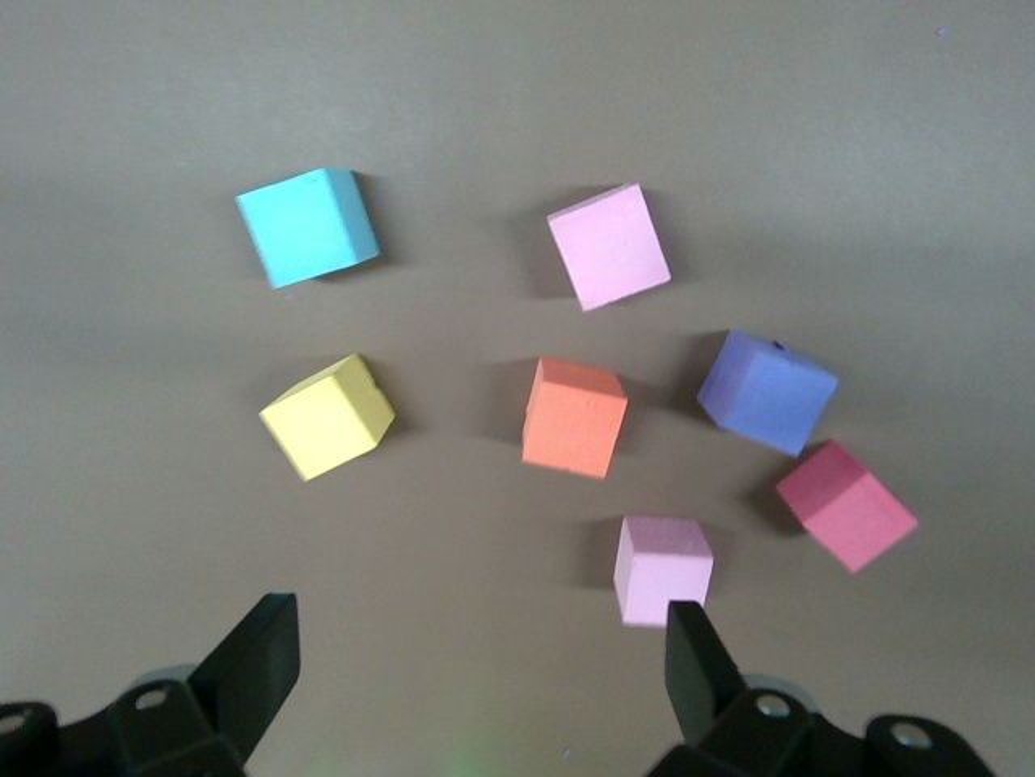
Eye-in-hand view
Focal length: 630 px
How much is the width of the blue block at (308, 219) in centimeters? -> The blue block at (308, 219): about 7.8 cm.
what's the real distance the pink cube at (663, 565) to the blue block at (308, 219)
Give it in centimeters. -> It's about 34.5 cm.
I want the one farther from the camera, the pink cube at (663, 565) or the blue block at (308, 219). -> The pink cube is farther.
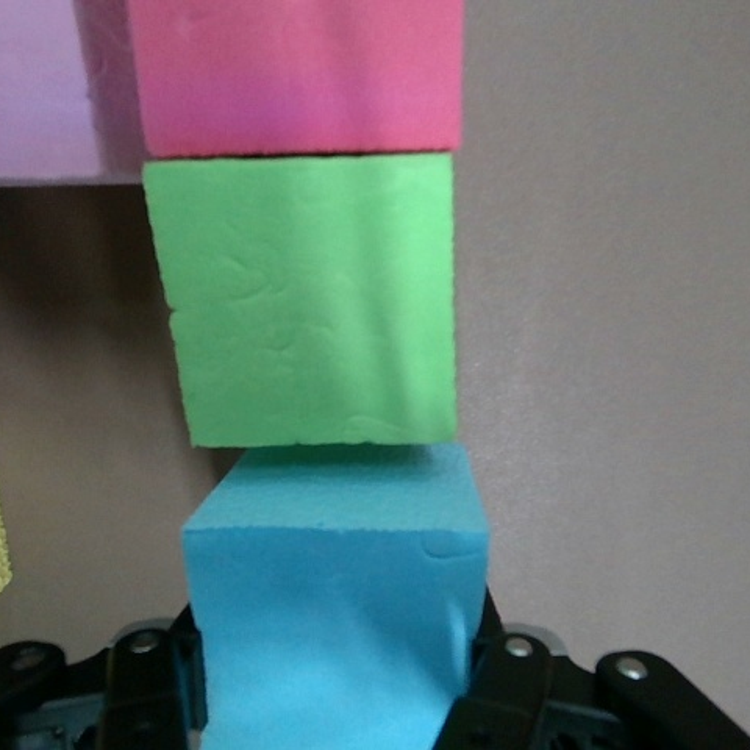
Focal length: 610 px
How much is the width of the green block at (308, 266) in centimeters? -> The green block at (308, 266): about 5.7 cm.
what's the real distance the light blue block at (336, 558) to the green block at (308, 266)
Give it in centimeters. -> It's about 5.7 cm.
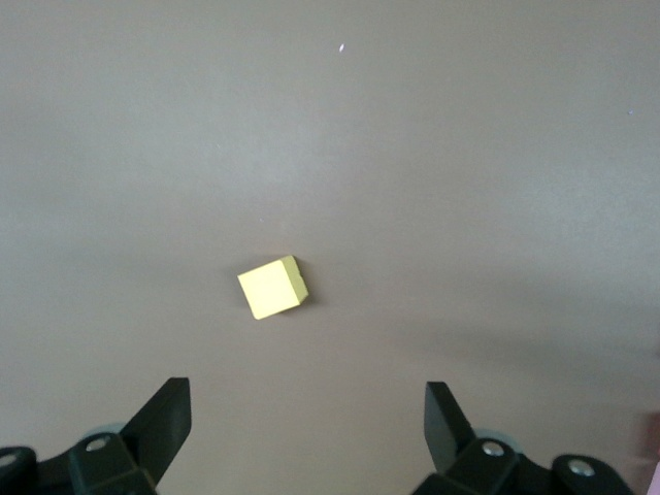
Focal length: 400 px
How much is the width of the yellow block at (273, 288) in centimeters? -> The yellow block at (273, 288): about 7.3 cm.
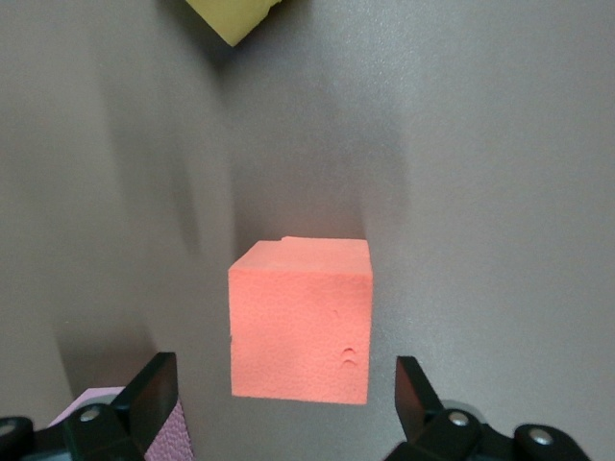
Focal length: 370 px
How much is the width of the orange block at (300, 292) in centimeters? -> The orange block at (300, 292): about 5.8 cm.
